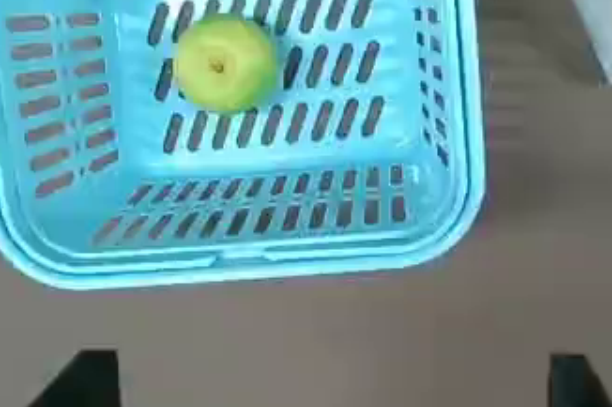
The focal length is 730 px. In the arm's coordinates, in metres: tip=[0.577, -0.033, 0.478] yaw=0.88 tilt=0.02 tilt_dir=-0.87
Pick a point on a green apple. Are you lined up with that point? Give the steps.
Green apple: at (228, 64)
Spot straight below the gripper: (378, 106)
Offset right in the image ≈ -0.113 m
Offset up in the image ≈ 0.041 m
Image right, in the arm's axes = (cos(yaw), sin(yaw)) = (cos(0.88), sin(0.88)) = (0.637, 0.771)
Image up, in the arm's axes = (-sin(yaw), cos(yaw)) = (-0.771, 0.637)
Move = offset right × image right + offset up × image up = -0.113 × (0.637, 0.771) + 0.041 × (-0.771, 0.637) = (-0.104, -0.061) m
Goal = tip + move = (0.577, -0.033) + (-0.104, -0.061) = (0.473, -0.094) m
Distance to move = √((-0.104)² + (-0.061)²) = 0.121 m
Lined up (within 0.02 m)? 0.121 ≥ 0.02, so no
